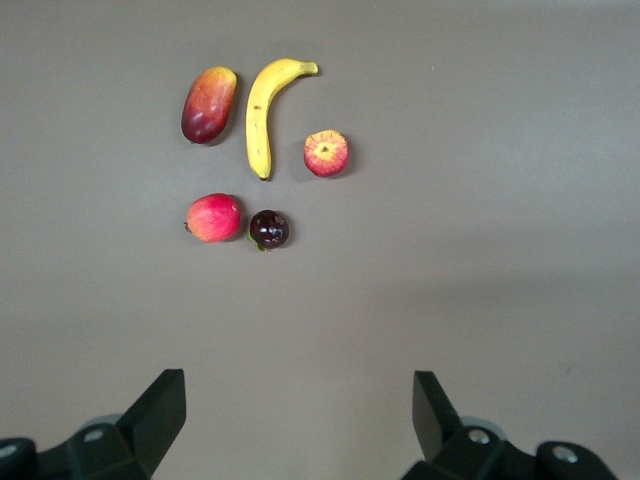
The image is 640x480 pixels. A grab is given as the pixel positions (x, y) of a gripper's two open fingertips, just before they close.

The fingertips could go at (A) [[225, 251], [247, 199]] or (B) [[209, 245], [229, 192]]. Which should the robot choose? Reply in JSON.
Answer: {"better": "B", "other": "slips"}

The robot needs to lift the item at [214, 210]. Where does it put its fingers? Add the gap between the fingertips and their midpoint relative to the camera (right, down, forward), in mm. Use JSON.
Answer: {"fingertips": [[212, 189], [219, 246]], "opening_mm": 90, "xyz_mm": [-167, -41, 603]}

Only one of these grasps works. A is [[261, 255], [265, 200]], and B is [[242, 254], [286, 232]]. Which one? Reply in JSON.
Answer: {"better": "A", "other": "finger_hits_object"}

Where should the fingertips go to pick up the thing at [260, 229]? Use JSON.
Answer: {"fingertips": [[263, 204], [279, 253]]}

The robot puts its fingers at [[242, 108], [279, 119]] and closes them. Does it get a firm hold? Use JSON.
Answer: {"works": true}

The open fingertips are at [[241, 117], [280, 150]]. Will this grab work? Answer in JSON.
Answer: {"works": true}

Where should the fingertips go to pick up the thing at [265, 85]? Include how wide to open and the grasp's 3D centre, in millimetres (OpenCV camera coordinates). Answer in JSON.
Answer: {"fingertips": [[240, 128], [282, 105]], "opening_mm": 76, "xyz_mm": [-97, -200, 607]}

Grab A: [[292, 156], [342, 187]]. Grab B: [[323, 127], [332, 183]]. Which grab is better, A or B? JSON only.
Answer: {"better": "B", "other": "slips"}

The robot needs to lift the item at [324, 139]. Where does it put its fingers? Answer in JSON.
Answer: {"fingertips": [[301, 168], [353, 142]]}

